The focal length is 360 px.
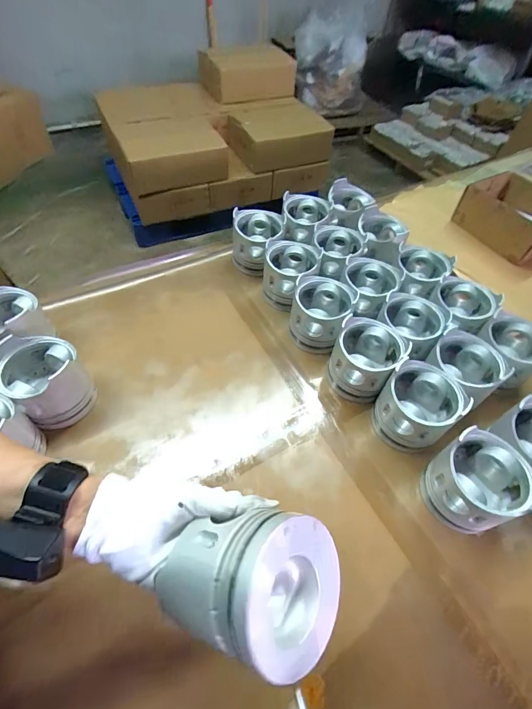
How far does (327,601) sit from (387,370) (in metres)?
0.33

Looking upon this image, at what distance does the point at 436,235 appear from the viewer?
88.9cm

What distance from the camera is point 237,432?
55.4 cm

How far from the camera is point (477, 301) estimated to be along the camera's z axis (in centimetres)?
66.5

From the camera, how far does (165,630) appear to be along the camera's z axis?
0.40 m

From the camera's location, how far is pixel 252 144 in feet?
6.42

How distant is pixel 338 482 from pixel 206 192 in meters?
1.95

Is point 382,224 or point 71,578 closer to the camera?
point 71,578

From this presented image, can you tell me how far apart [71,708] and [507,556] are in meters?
0.54

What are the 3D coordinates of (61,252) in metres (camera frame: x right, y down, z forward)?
(-1.294, -0.642, 2.269)

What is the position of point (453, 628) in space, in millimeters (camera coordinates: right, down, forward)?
(217, 317, 415)

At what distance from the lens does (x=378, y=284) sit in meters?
0.71

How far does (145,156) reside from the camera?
1881 mm

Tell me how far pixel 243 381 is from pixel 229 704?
0.41m

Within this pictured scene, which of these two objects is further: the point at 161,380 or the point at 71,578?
the point at 161,380

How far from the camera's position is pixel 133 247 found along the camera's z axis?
2.22 metres

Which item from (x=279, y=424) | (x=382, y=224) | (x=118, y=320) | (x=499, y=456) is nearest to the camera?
(x=499, y=456)

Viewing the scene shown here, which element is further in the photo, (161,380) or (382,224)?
(382,224)

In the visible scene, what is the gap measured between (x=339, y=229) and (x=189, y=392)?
0.45 m

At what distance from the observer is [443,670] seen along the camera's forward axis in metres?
0.39

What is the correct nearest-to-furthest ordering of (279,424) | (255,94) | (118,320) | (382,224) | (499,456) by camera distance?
(499,456)
(279,424)
(118,320)
(382,224)
(255,94)

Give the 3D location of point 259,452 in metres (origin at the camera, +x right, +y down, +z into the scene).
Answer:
(-0.010, 0.143, 0.526)

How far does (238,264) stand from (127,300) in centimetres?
24.5
